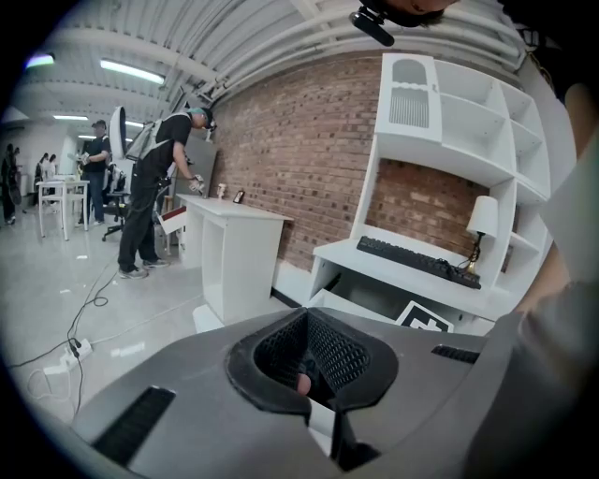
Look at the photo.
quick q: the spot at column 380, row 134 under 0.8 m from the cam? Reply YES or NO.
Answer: YES
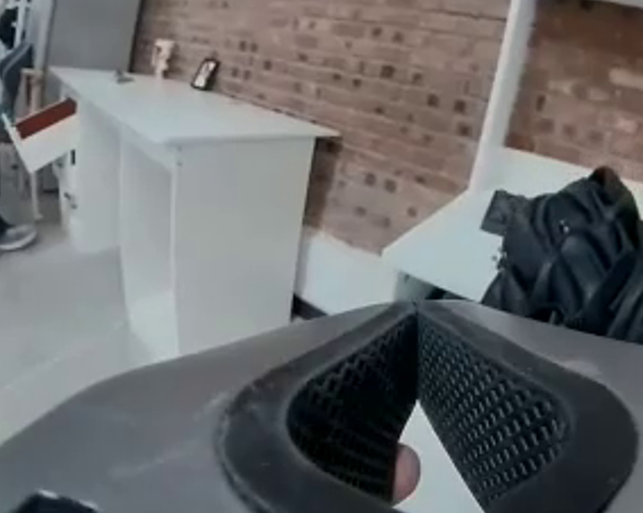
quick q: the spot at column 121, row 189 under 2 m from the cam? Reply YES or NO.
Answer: YES
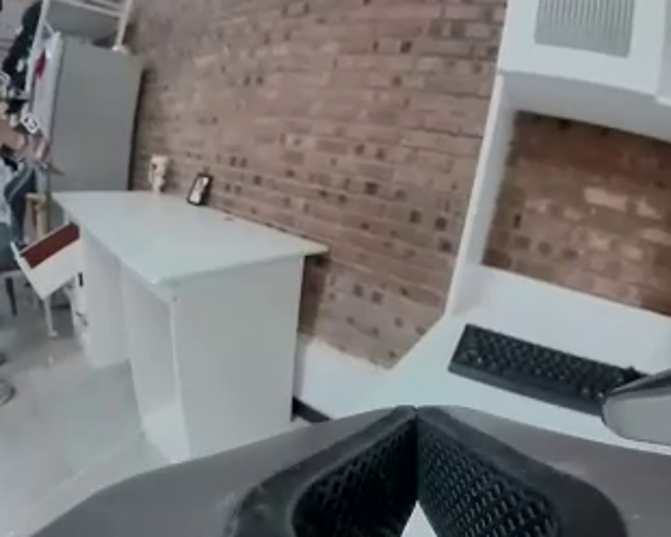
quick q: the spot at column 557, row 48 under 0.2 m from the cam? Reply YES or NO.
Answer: NO
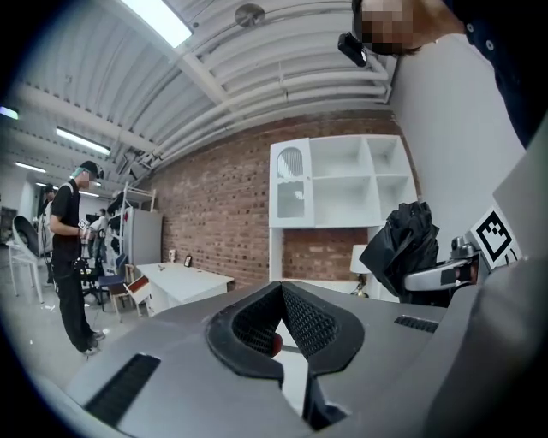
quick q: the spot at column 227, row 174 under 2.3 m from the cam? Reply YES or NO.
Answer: YES
